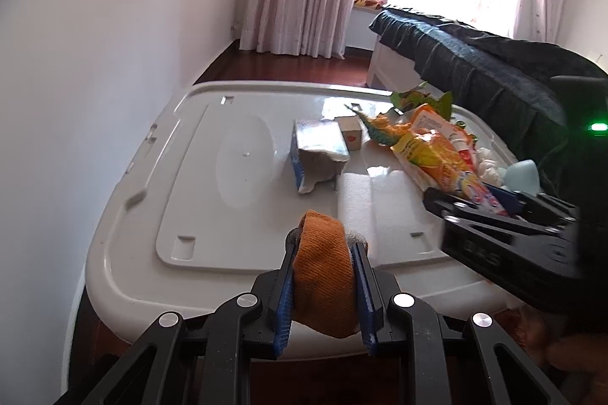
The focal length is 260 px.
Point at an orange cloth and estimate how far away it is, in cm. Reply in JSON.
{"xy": [323, 269], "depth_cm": 9.9}
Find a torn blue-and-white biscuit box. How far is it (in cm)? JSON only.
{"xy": [319, 153], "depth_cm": 25.9}
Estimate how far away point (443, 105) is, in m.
0.41
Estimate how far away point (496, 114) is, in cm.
49.4
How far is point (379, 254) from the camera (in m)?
0.23
